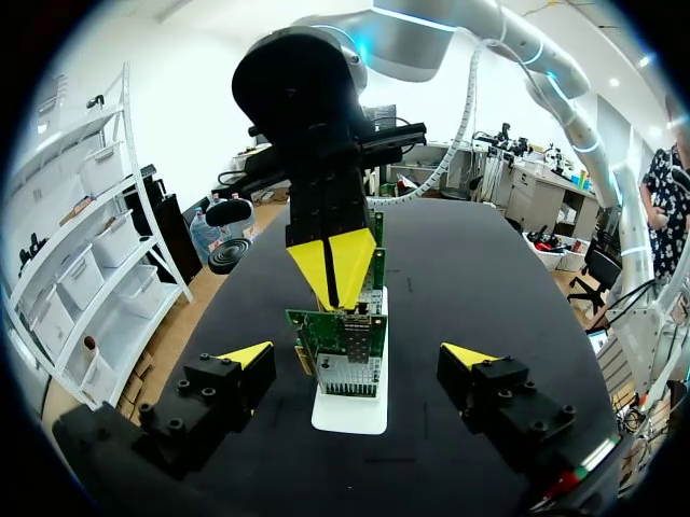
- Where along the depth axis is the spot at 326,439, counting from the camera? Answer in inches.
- 7.2 inches.
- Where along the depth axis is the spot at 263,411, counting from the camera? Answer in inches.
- 8.1 inches.
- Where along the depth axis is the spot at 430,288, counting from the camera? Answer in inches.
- 14.5 inches.
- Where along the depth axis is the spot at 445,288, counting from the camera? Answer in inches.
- 14.4 inches.
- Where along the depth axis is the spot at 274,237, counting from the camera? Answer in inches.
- 20.7 inches.
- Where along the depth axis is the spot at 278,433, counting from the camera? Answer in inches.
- 7.3 inches.
